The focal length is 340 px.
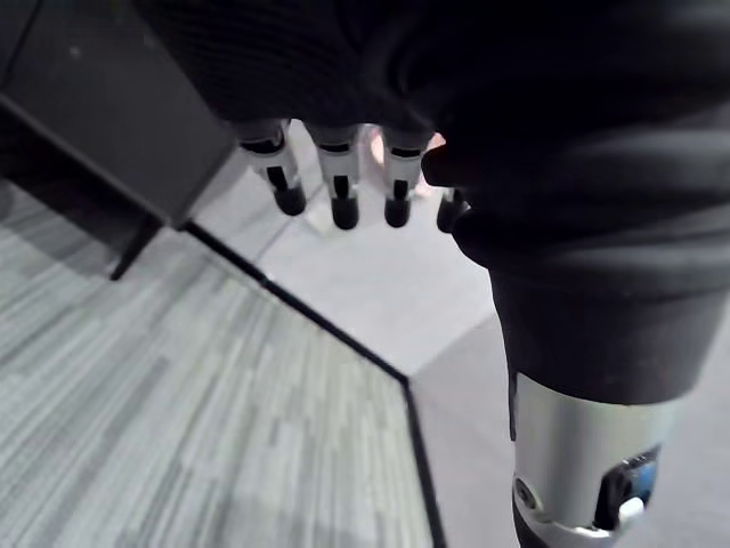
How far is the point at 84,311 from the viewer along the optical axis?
74.2 cm

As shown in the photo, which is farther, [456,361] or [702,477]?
[456,361]

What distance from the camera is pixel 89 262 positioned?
84.1 centimetres

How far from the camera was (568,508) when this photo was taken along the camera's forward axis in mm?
133

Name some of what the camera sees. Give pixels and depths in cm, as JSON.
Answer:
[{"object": "black baseboard strip", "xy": [330, 330], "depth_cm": 145.8}, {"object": "dark cabinet", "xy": [103, 103], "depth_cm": 63.8}]

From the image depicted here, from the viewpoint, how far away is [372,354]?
60.74 inches

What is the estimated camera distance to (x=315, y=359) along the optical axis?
1239 millimetres

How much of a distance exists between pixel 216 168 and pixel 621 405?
0.772 meters

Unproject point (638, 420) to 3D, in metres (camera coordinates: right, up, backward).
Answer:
(0.078, -0.040, -0.102)

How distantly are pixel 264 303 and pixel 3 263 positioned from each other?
681 mm

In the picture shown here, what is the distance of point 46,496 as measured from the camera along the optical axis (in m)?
0.490

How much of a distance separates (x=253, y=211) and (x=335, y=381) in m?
0.669

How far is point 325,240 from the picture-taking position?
1.289 meters

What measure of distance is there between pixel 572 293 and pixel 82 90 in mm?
875

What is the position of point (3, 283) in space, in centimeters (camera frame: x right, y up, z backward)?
(-71.5, 0.2, -65.8)

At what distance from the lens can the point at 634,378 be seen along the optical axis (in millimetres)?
92

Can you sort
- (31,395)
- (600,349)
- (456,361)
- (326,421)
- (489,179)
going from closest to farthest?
1. (489,179)
2. (600,349)
3. (31,395)
4. (326,421)
5. (456,361)
